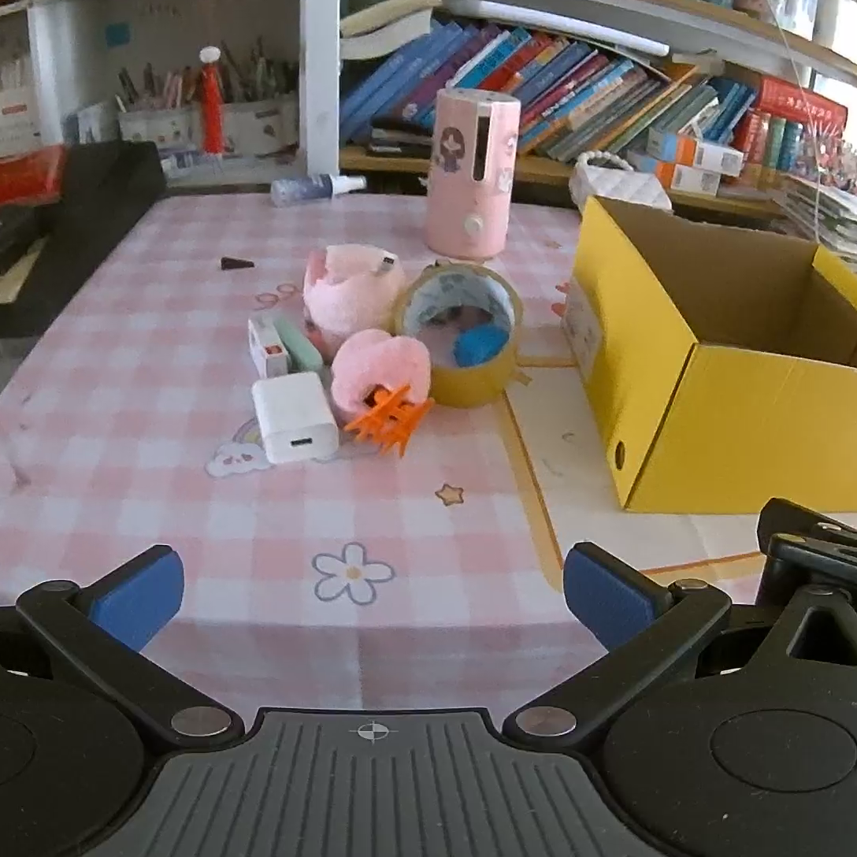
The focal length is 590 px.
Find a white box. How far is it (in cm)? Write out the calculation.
Location: (292, 409)
Opposite edges: (258, 425), (330, 411)
Size in the image = √((330 − 258)² + (425 − 411)²) = 73 px
Actual size ≈ 4.3 cm
Distance from the camera = focal length × actual size ÷ size in the image = 590 × 4.3 ÷ 73 = 34.8 cm
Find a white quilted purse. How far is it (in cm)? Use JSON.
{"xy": [616, 178], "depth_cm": 67.7}
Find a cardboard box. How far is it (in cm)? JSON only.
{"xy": [743, 370], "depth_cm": 26.0}
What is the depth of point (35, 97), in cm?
68.4
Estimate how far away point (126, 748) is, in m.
0.053
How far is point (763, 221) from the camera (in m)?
0.753
